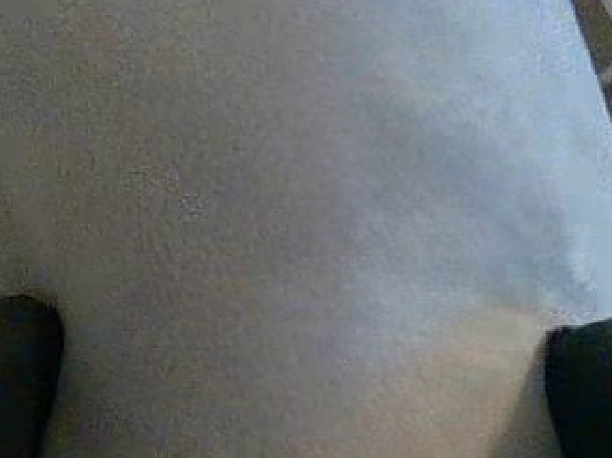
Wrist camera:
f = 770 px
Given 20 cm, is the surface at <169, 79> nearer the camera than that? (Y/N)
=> Y
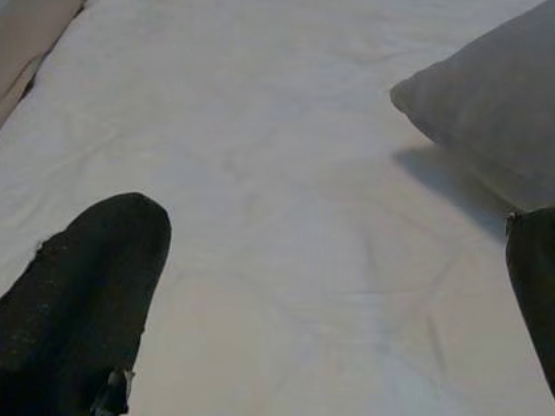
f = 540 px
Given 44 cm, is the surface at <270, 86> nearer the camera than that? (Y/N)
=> N
